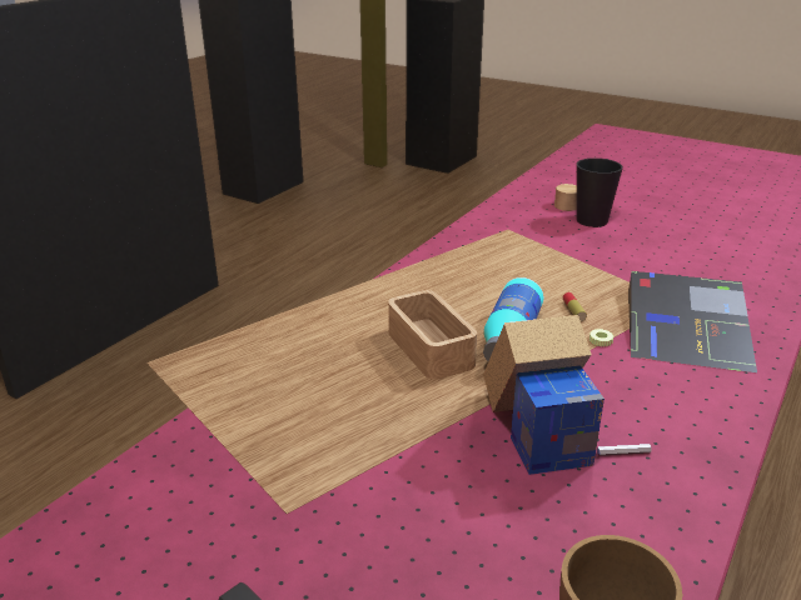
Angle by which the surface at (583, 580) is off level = 82°
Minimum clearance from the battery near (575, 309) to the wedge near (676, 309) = 51mm
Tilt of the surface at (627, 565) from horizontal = 86°
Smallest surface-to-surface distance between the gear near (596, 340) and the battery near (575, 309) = 31mm
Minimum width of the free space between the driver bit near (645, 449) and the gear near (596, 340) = 177mm
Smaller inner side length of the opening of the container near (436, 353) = 49mm
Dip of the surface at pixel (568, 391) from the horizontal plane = 0°
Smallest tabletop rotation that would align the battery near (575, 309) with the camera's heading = 8°
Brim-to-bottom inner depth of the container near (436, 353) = 36mm
